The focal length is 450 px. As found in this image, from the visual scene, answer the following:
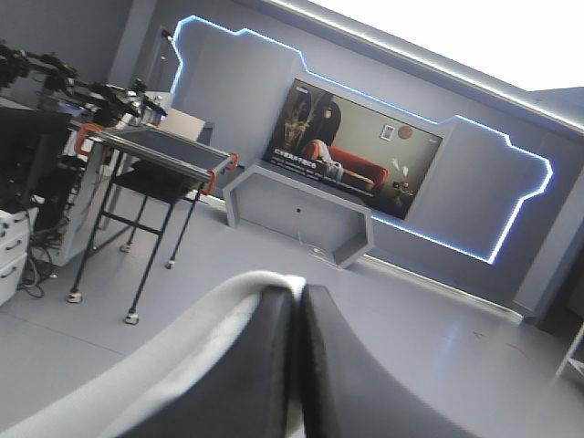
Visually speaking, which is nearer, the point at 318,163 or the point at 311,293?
the point at 311,293

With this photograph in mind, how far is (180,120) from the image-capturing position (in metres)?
4.94

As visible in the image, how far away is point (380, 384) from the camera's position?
7.4cm

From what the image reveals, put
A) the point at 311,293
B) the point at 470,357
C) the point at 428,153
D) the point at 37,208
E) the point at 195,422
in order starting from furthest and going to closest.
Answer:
the point at 428,153 → the point at 470,357 → the point at 37,208 → the point at 311,293 → the point at 195,422

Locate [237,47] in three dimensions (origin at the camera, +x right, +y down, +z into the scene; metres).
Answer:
(-0.627, -1.761, 5.307)

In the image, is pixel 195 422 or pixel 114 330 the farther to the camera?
pixel 114 330

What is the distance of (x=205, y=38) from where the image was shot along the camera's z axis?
5.30m

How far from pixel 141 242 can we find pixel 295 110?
2.46m

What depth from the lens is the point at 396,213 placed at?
5.54 metres

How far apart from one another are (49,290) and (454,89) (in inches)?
179.65

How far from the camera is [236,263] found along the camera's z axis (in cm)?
416.0

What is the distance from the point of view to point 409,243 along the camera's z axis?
5.60m

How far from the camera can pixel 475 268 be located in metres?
5.62

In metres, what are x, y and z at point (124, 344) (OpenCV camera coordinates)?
(-0.908, 0.800, 2.478)

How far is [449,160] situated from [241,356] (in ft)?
18.65

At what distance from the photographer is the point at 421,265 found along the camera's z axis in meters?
5.63

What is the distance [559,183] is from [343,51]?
9.865ft
